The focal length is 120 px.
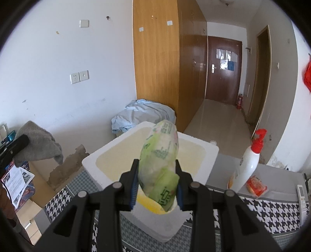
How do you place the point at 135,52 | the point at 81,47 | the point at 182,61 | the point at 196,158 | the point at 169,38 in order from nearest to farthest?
the point at 196,158 → the point at 81,47 → the point at 169,38 → the point at 182,61 → the point at 135,52

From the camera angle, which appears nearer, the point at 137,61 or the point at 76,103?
the point at 76,103

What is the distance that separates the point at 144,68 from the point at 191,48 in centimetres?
77.2

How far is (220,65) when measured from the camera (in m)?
2.636

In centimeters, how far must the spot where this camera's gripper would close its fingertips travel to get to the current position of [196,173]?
6.4

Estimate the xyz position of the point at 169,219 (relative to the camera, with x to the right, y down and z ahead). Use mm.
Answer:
(15, 92, 100)

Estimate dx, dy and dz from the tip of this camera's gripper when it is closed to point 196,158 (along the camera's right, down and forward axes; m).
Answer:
(0.067, 0.007, 0.057)

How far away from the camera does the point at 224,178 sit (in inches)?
12.01

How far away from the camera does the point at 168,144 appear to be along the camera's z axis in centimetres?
10.6

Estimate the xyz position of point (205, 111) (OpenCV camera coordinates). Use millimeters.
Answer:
(1160, -465, 2556)

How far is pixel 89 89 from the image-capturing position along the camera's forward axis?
0.923m

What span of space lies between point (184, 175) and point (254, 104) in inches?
108.80

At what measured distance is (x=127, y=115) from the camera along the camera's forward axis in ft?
4.069

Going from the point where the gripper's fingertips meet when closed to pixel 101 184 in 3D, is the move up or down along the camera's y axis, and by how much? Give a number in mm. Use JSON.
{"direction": "down", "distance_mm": 34}

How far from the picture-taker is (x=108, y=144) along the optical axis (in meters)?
0.211

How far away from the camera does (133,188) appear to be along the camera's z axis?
0.079 m

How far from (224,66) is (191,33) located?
2.067m

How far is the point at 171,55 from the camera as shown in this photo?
105.2 cm

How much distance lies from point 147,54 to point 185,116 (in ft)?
3.435

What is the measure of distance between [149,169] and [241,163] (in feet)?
0.838

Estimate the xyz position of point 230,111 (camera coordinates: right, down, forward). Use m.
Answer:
(1.952, -0.545, 2.631)

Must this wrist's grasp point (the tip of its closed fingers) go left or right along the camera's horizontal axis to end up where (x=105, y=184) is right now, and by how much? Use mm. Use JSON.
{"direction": "left", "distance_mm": 67}

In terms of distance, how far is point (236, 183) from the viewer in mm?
228

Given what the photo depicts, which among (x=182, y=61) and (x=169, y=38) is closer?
(x=169, y=38)

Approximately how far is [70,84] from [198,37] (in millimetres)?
2108

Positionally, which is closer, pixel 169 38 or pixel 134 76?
pixel 169 38

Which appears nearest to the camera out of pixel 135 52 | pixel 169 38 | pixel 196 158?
pixel 196 158
